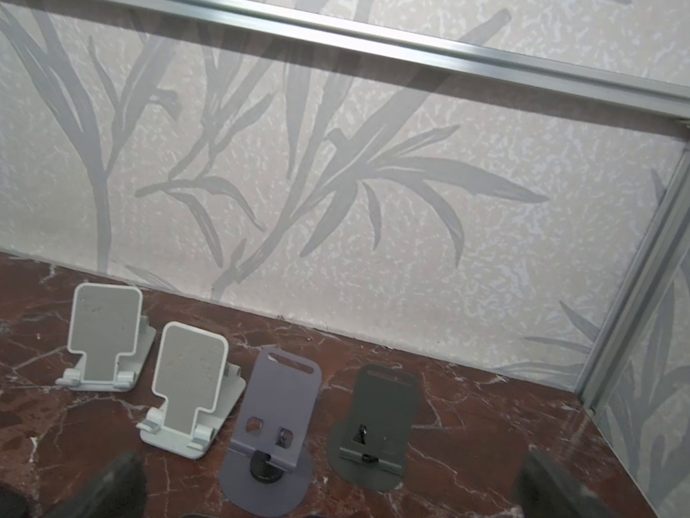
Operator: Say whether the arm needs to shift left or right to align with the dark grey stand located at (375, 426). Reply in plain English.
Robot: Relative to my fingers, the dark grey stand located at (375, 426) is on my right.
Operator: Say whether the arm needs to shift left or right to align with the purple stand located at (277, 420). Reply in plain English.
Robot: Relative to my fingers, the purple stand located at (277, 420) is on my left.
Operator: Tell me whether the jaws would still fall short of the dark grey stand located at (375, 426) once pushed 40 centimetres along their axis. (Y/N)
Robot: N
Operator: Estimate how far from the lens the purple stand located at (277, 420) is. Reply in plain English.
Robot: Looking through the camera, the purple stand located at (277, 420) is about 31.5 centimetres away.
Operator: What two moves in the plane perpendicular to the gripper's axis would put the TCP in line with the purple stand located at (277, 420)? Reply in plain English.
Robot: Aligning the claw with the purple stand located at (277, 420) in the gripper's own frame takes 3.8 centimetres left and 17.0 centimetres down.
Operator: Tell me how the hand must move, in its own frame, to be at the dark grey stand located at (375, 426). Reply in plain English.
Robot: Using the gripper's own axes, the move from the fingertips to the dark grey stand located at (375, 426) is 4.9 centimetres right, 20.0 centimetres down and 18.0 centimetres forward.
